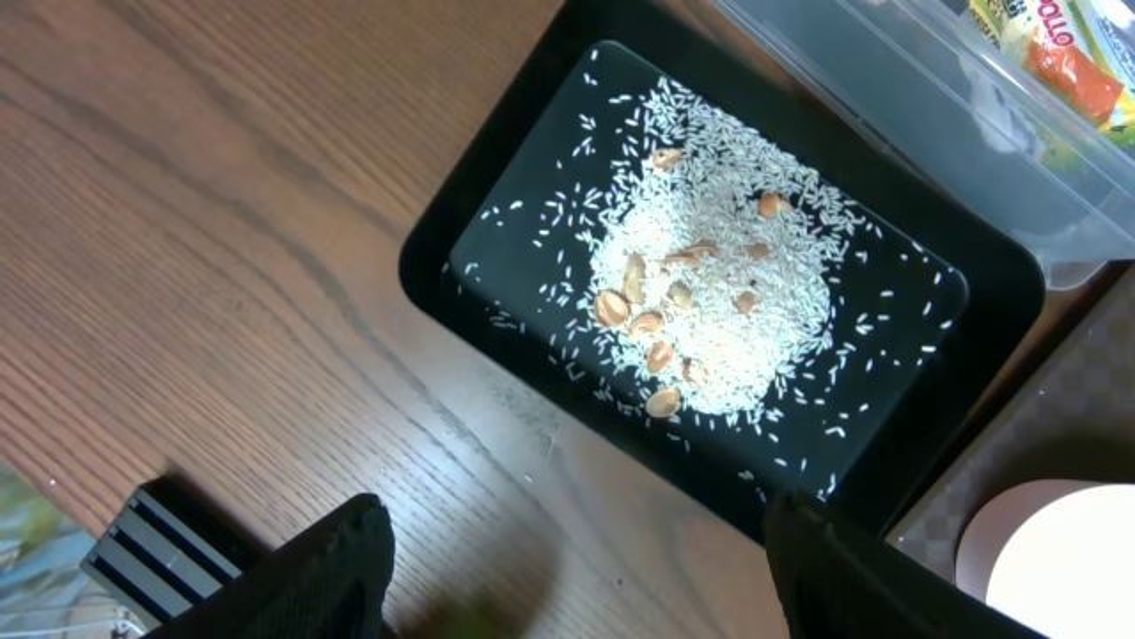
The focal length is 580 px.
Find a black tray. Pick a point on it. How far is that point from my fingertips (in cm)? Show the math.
Where the fingertips would meet: at (566, 524), depth ~ 9.5 cm
Black tray: at (905, 441), depth ~ 29.6 cm
Ahead = object depth - fingertip depth = 29.6 - 9.5 = 20.1 cm
Right of the fingertips ~ 17.4 cm
Down from the fingertips ~ 2.9 cm
Distance = sqrt(ahead**2 + right**2 + down**2) = sqrt(20.1**2 + 17.4**2 + 2.9**2) = 26.7 cm
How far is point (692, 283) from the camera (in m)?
0.31
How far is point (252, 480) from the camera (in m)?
0.34
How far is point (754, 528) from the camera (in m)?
0.30
